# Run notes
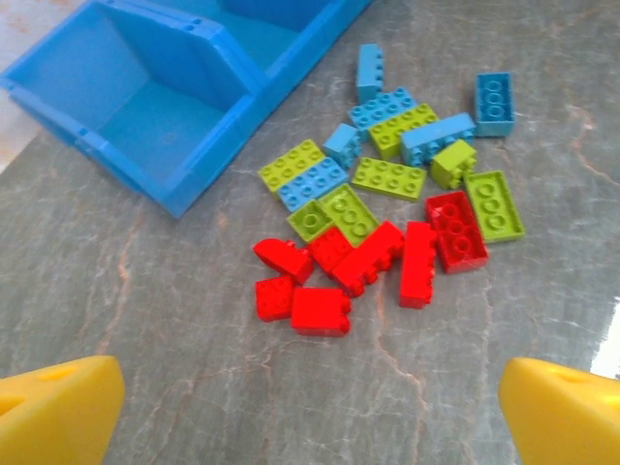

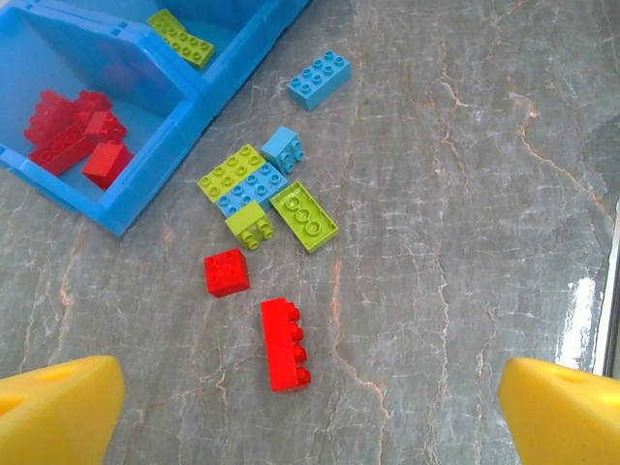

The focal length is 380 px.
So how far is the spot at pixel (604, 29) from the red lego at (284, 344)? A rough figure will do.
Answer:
Between the spot at pixel (604, 29) and the red lego at (284, 344), the distance is 43 centimeters.
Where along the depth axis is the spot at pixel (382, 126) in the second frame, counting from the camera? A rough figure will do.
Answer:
The spot at pixel (382, 126) in the second frame has a depth from the camera of 37 centimeters.
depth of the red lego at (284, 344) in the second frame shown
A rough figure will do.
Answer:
The camera depth at the red lego at (284, 344) in the second frame shown is 27 centimeters.
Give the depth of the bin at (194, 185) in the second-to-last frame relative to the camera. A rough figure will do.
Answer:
The z-distance from the camera to the bin at (194, 185) in the second-to-last frame is 37 centimeters.
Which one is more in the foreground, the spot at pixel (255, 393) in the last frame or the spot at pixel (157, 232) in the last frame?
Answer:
Of the spot at pixel (255, 393) in the last frame and the spot at pixel (157, 232) in the last frame, the shallower in depth is the spot at pixel (255, 393) in the last frame.
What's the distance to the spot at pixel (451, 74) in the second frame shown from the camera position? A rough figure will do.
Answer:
The range from the camera to the spot at pixel (451, 74) in the second frame shown is 39 centimeters.
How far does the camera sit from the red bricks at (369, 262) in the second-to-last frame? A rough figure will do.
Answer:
The red bricks at (369, 262) in the second-to-last frame sits 30 centimeters from the camera.
